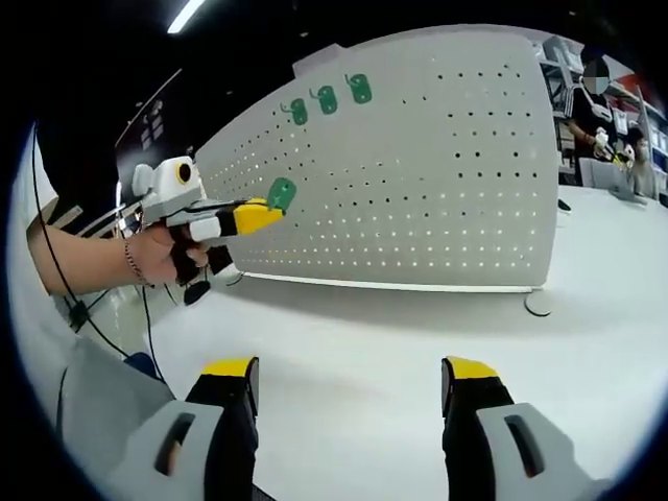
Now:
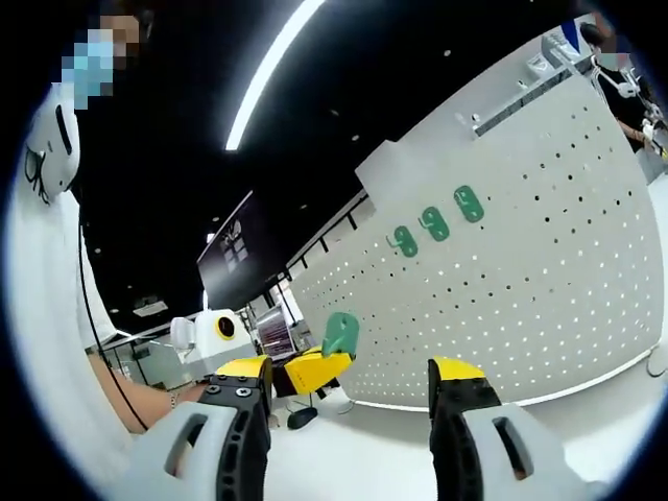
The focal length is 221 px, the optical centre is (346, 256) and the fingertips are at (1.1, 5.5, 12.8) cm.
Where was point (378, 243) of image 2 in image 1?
[275, 111]
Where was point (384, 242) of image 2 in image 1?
[279, 108]
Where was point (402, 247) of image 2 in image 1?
[294, 115]
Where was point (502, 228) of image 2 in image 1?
[395, 119]
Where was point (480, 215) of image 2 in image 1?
[368, 99]
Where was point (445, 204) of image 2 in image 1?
[340, 84]
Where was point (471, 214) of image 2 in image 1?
[360, 97]
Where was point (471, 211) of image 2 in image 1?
[360, 94]
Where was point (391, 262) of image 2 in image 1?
[283, 128]
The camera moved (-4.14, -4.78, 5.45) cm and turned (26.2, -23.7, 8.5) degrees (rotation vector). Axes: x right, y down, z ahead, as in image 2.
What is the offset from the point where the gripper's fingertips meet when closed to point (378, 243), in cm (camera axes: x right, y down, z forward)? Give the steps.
In image 1: (275, 111)
Lens distortion: too large to triangulate
Depth by eye ≈ 33.4 cm
Right of the camera = (x - centre x) * depth / focal length = (378 - 346) * 33.4 / 221 = 4.8 cm
Down from the camera = (y - centre y) * depth / focal length = (243 - 256) * 33.4 / 221 = -2.0 cm
From the fingertips = (right, down, depth) - fingertips = (4.8, -2.0, 33.4) - (1.1, 5.5, 12.8) = (3.7, -7.5, 20.6) cm
Between the fingers? no
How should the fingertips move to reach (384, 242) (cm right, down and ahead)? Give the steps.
In image 1: (279, 108)
Lens distortion: too large to triangulate
Depth by eye ≈ 32.5 cm
Right of the camera = (x - centre x) * depth / focal length = (384 - 346) * 32.5 / 221 = 5.6 cm
Down from the camera = (y - centre y) * depth / focal length = (242 - 256) * 32.5 / 221 = -2.1 cm
From the fingertips = (right, down, depth) - fingertips = (5.6, -2.1, 32.5) - (1.1, 5.5, 12.8) = (4.5, -7.6, 19.7) cm
Between the fingers? no
